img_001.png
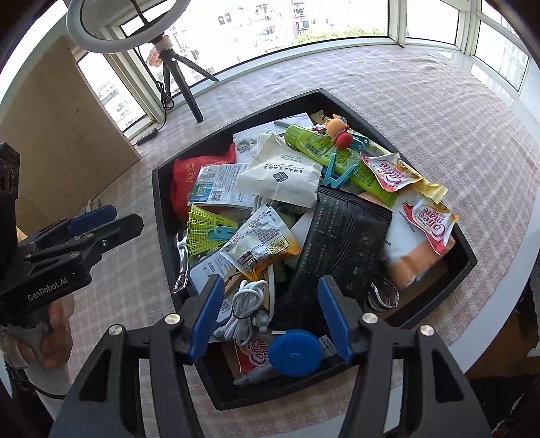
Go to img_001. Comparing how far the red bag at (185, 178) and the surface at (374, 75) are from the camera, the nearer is the red bag at (185, 178).
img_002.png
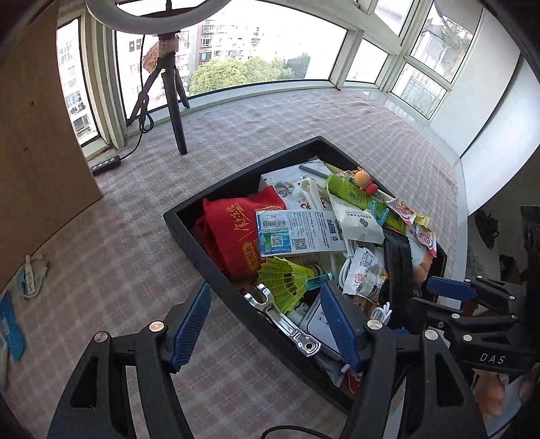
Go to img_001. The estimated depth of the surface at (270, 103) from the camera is 36.6 centimeters.
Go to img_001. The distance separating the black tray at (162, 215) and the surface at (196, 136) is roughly 21.0 centimeters.
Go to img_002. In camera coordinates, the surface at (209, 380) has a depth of 17.4 centimeters.
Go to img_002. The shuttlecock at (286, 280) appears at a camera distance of 21.1 centimeters.
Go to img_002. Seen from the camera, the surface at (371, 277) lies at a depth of 19.3 centimeters.
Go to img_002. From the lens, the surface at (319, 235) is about 22.8 centimeters away.
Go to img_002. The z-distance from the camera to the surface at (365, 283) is 18.8 centimeters.
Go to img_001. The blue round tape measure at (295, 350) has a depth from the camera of 15.7 centimeters.
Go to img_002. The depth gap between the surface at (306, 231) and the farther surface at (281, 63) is 28.2 centimeters.
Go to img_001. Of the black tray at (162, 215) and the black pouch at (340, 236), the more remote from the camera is the black tray.
